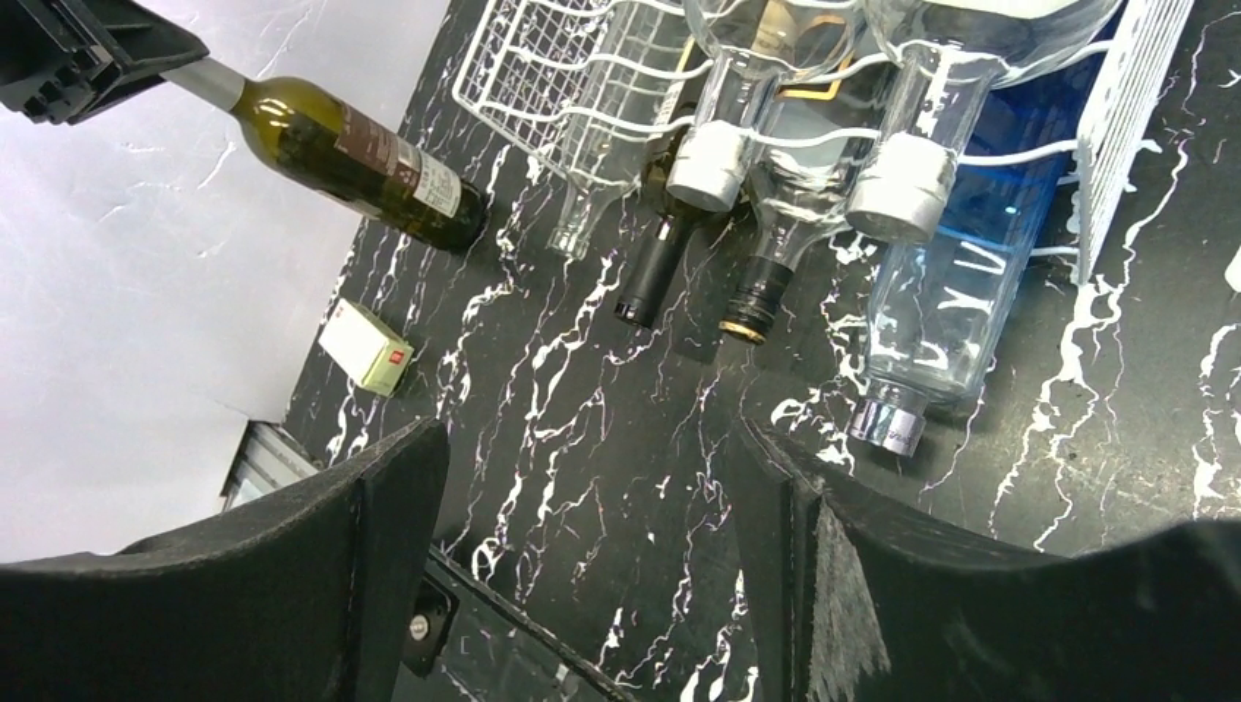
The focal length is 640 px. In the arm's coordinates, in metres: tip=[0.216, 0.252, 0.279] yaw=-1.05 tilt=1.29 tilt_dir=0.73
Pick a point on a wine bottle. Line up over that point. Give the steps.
Wine bottle: at (308, 132)
Spot straight below the gripper: (877, 520)
Offset right in the picture ≈ -0.321 m
Offset up in the picture ≈ 0.288 m
Picture right, in the arm's axes = (cos(yaw), sin(yaw)) = (cos(-1.05), sin(-1.05)) = (0.498, -0.867)
Picture up, in the arm's axes = (-sin(yaw), cos(yaw)) = (0.867, 0.498)
Move = offset right × picture right + offset up × picture up = -0.321 × (0.498, -0.867) + 0.288 × (0.867, 0.498) = (0.090, 0.422) m
New position = tip + move = (0.216, 0.252) + (0.090, 0.422) = (0.306, 0.674) m
Distance to move = √(0.090² + 0.422²) = 0.431 m
Already lined up (within 0.02 m)? 0.431 ≥ 0.02, so no
